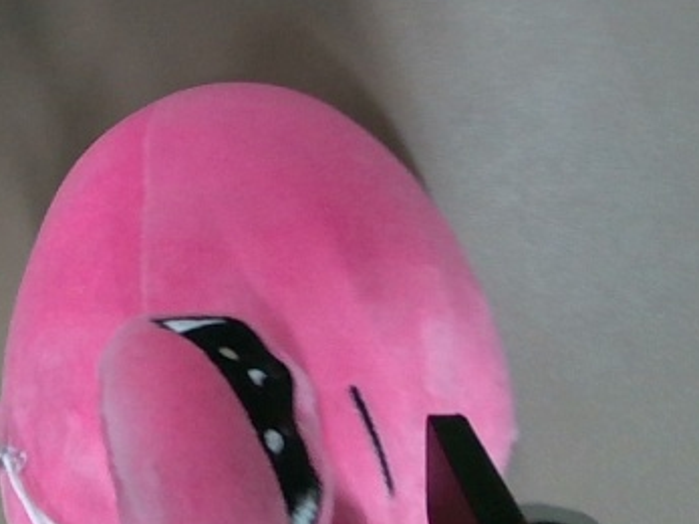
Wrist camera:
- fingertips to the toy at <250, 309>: 3.1 centimetres
